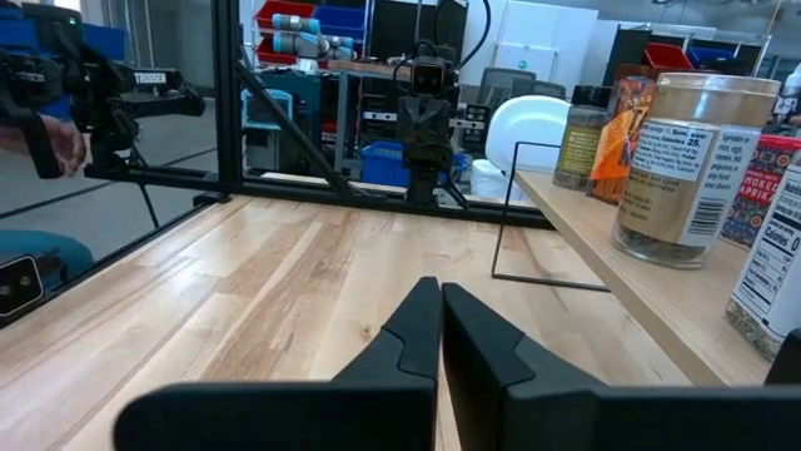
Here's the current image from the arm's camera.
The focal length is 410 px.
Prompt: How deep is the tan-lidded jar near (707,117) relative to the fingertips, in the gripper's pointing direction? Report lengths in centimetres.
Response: 13.1 cm in the pointing direction.

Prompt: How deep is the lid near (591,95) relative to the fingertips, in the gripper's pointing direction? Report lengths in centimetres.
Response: 33.4 cm in the pointing direction.

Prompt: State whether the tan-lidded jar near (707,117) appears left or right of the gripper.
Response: For the tan-lidded jar near (707,117), it's right.

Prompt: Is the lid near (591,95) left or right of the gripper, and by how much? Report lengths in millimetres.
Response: Around 180 mm to the right.

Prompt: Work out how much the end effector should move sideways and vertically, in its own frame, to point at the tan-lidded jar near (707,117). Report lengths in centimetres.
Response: It's 15.5 cm to the right and 3.6 cm up.

